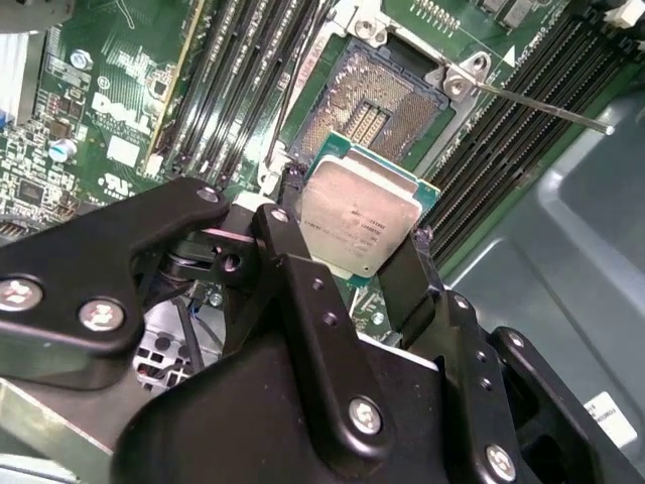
Which is closer to the camera if you compare point (x=404, y=158) and point (x=247, y=238)?
point (x=247, y=238)
what is the distance from camera to point (x=158, y=310) minus the distance to point (x=297, y=349)
Give it in millimeters. Leave out the unit.
196
How far is point (x=318, y=299) from where the picture was taken in millimeters? Leave out the unit.
82
Identify the one closer to the camera: point (x=450, y=223) or point (x=164, y=237).
point (x=164, y=237)
